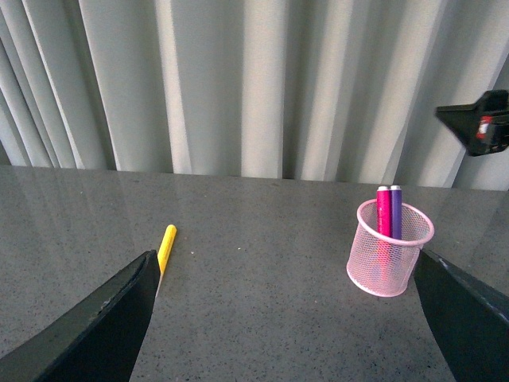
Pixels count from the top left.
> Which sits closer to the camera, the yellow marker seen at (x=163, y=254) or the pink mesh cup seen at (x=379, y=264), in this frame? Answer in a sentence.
Of the yellow marker seen at (x=163, y=254) and the pink mesh cup seen at (x=379, y=264), nearest the camera position is the pink mesh cup.
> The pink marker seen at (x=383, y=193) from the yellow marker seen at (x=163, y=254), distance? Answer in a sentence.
In the real scene, the pink marker seen at (x=383, y=193) and the yellow marker seen at (x=163, y=254) are separated by 30.2 cm, point to point.
